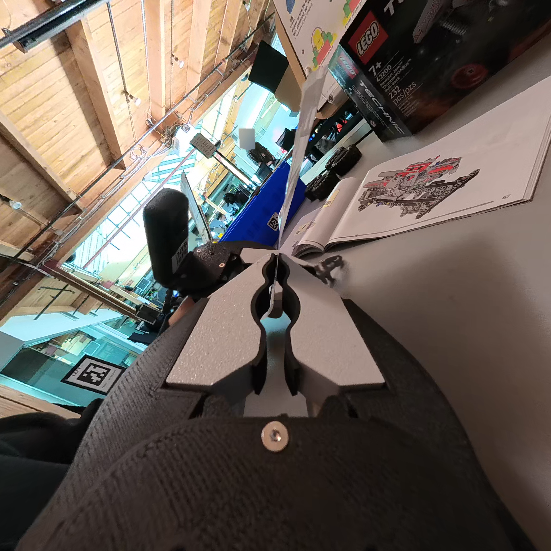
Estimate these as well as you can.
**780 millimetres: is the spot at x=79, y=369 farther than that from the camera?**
yes

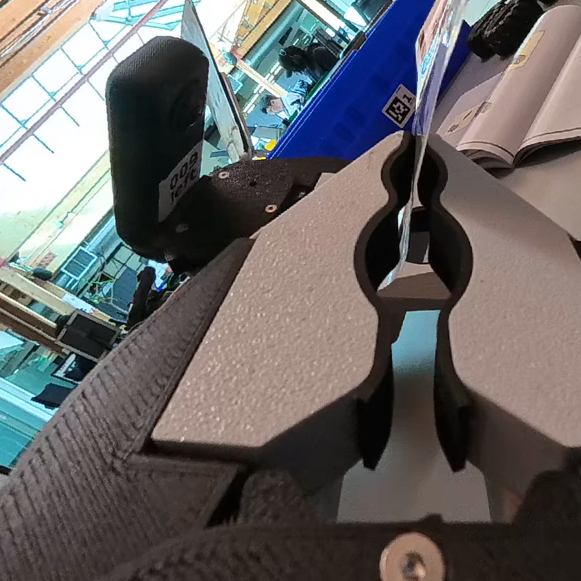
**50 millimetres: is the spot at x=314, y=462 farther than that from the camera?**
yes

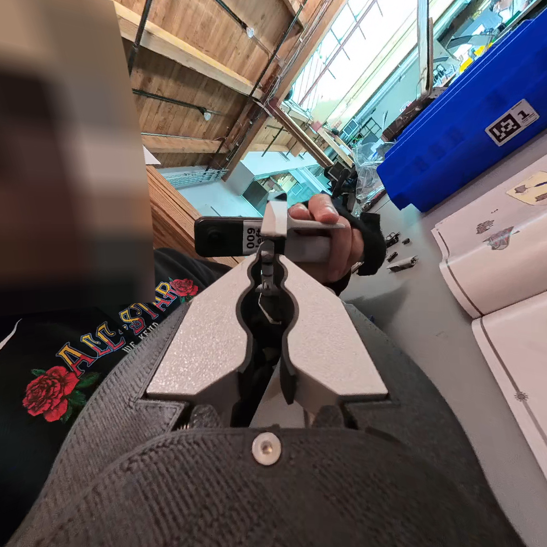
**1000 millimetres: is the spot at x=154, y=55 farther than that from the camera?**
yes

